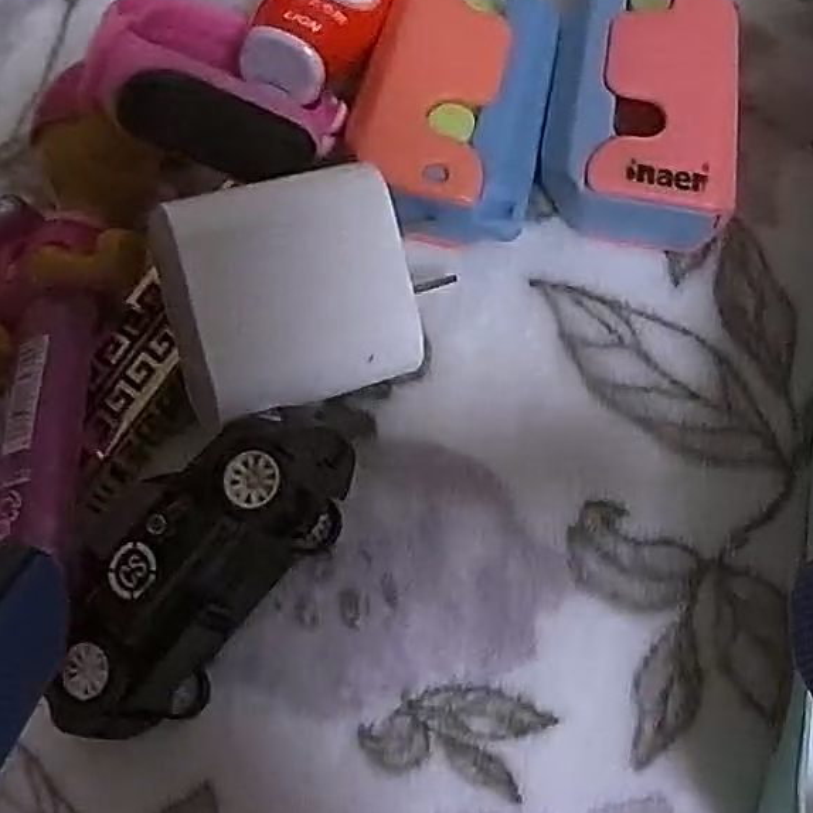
**With y measured downward from the top of the image, whose center has the higher y number, the white charger at (291, 299) or the black toy car at (196, 548)?**
the black toy car

**Which way should the black toy car at (196, 548) slide to reach the nearer side edge of the photo, right or left?**
left

